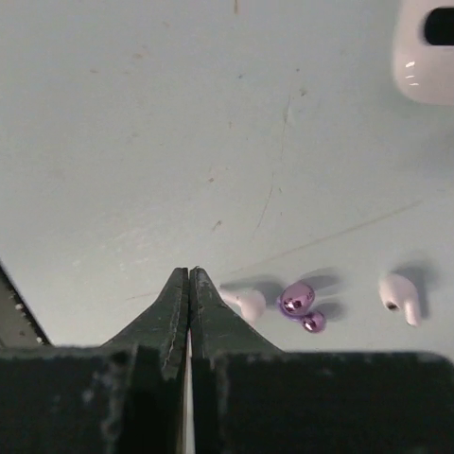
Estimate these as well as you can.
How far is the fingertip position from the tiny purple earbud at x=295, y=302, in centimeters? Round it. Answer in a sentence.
From the end effector fingertips to the tiny purple earbud at x=295, y=302 it is 10 centimetres.

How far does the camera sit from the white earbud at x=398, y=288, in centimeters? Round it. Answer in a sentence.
Seen from the camera, the white earbud at x=398, y=288 lies at a depth of 20 centimetres.

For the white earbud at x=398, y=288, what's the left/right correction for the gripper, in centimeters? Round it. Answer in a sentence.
The sideways correction needed to align the end effector with the white earbud at x=398, y=288 is 10 centimetres right.

